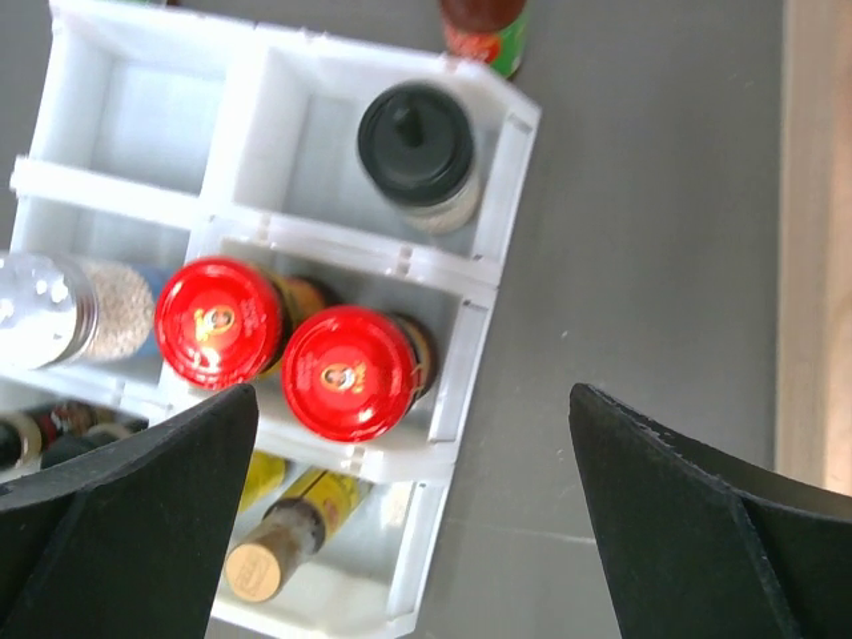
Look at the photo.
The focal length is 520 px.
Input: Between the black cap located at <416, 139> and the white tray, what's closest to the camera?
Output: black cap
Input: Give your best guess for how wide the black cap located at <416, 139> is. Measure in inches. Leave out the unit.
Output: 2.4
